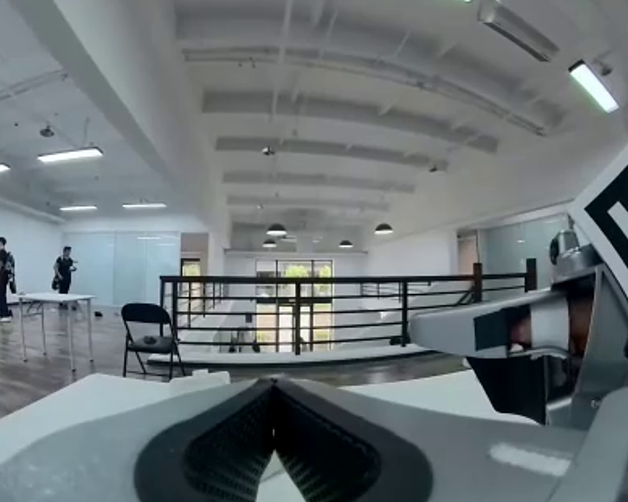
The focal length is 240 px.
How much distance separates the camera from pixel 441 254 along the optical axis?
531.9 centimetres

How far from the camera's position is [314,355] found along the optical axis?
261.7 cm

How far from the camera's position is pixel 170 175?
229.4 cm

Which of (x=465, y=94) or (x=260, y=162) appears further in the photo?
(x=260, y=162)

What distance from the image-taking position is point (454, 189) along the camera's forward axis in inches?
208.21

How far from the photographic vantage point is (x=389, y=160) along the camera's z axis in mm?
4858

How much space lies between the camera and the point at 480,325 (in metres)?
0.130

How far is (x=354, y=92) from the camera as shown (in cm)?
309.3

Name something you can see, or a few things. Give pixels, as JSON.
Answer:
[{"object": "black metal railing", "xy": [365, 284]}, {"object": "black folding chair", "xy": [144, 333]}]

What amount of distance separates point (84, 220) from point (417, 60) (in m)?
6.161

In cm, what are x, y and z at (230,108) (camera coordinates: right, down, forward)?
(-109.1, -199.0, 298.3)

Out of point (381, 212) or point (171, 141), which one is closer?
point (171, 141)

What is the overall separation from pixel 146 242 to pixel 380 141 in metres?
4.981

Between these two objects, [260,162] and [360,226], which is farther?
[360,226]

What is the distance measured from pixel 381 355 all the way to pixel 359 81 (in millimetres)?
3408

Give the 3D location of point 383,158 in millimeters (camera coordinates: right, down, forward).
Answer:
(1424, -1842, 4818)

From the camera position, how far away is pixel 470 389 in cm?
47.4

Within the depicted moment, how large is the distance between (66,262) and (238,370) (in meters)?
4.576
